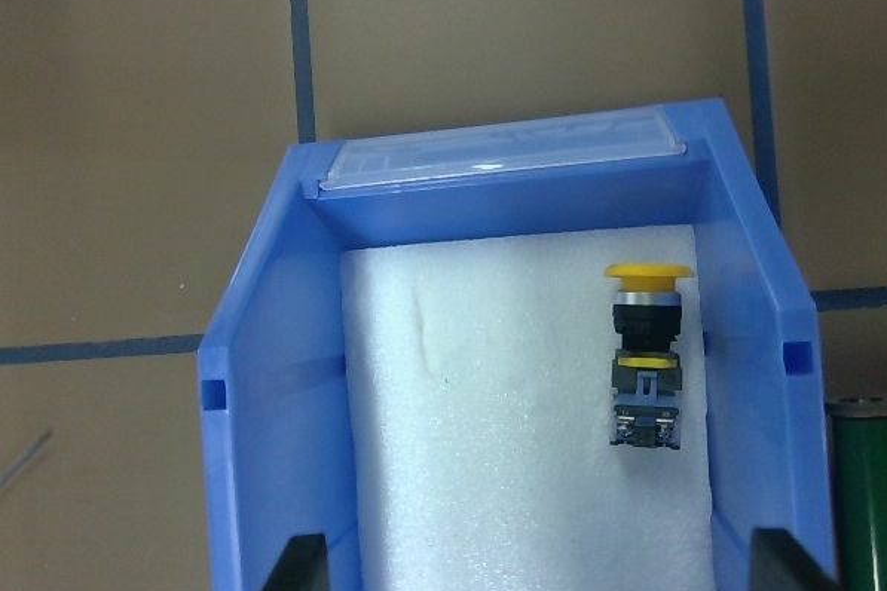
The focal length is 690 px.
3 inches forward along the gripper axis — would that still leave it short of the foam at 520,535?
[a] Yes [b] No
a
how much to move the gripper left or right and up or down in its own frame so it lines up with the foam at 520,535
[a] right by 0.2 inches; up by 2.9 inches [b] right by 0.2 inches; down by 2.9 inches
b
